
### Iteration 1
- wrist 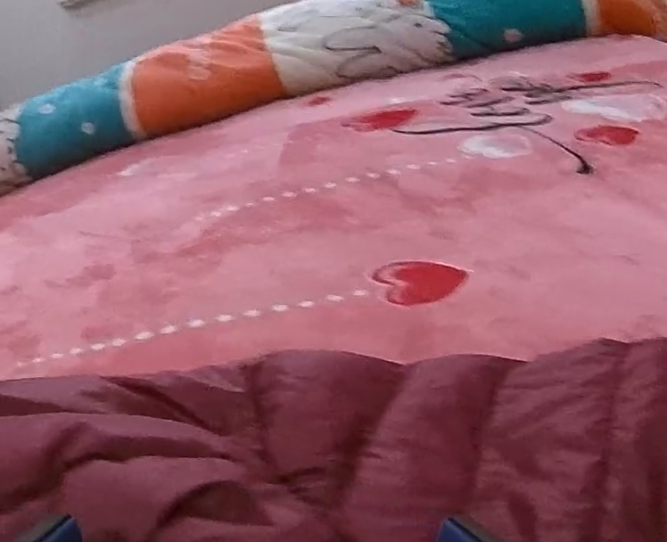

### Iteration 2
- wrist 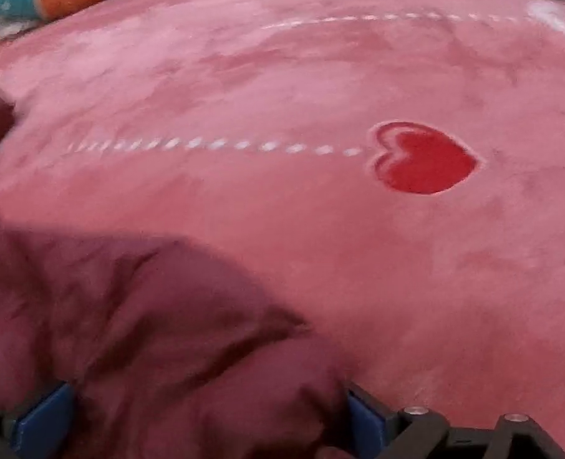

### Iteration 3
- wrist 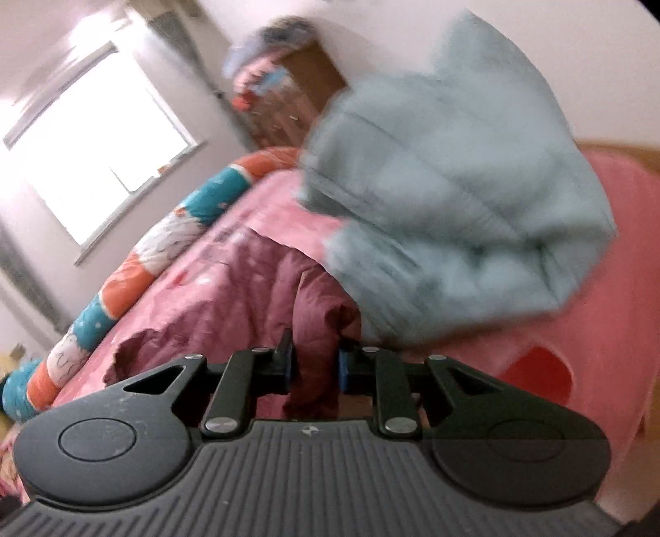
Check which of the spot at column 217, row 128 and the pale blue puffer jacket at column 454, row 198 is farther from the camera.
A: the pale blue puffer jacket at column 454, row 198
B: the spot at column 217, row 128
B

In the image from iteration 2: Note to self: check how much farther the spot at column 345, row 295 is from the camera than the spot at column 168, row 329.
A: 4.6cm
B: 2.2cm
A

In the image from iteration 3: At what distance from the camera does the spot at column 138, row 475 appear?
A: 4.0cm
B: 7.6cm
A

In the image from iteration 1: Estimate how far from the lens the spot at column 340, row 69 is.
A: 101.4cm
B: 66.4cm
A

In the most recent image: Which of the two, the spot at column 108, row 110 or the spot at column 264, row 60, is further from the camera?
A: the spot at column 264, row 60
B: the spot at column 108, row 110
B

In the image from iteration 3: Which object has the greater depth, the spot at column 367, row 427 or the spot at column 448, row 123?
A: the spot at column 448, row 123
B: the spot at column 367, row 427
A

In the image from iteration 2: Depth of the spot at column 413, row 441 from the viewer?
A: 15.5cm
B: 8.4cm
B

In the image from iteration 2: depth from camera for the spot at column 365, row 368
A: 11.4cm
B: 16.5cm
B

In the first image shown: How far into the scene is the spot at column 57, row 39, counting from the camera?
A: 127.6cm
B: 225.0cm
B

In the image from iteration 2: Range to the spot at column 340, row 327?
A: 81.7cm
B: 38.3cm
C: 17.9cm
C

